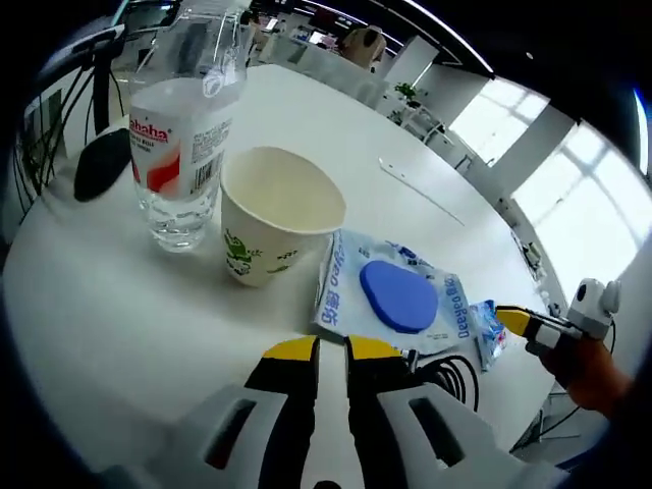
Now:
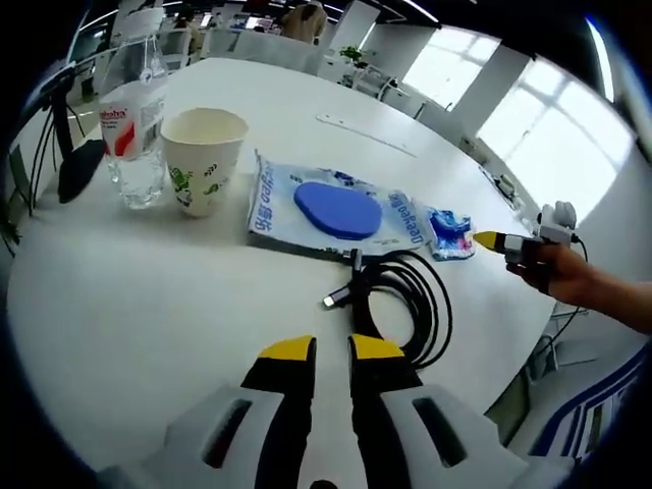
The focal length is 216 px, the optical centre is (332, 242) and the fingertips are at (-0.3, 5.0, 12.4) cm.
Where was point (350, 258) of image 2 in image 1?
[408, 359]
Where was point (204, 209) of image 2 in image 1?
[260, 281]
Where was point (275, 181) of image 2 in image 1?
[345, 257]
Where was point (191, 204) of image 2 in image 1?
[245, 275]
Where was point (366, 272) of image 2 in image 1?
[417, 373]
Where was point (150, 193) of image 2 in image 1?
[190, 235]
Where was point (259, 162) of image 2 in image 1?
[333, 234]
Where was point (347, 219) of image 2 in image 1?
[408, 310]
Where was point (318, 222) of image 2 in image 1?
[380, 311]
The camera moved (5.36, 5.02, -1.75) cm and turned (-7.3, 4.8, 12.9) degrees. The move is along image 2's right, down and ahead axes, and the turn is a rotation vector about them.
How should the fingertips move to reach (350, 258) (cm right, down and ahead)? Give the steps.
Same point in image 1: (408, 359)
Lens distortion: too large to triangulate
Depth by eye ≈ 20.3 cm
Right of the camera = (x - centre x) * depth / focal length = (350 - 332) * 20.3 / 216 = 1.7 cm
Down from the camera = (y - centre y) * depth / focal length = (258 - 242) * 20.3 / 216 = 1.5 cm
Offset = (right, down, depth) - fingertips = (1.7, 1.5, 20.3) - (-0.3, 5.0, 12.4) = (2.0, -3.5, 7.9) cm
Between the fingers? no
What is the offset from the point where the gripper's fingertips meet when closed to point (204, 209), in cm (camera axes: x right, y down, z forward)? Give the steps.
Same point in image 1: (260, 281)
Lens distortion: too large to triangulate
Depth by eye ≈ 16.1 cm
Right of the camera ≈ -11.0 cm
Down from the camera ≈ -2.9 cm
Offset = (right, down, depth) - fingertips = (-11.0, -2.9, 16.1) - (-0.3, 5.0, 12.4) = (-10.7, -7.9, 3.7) cm
Between the fingers? no
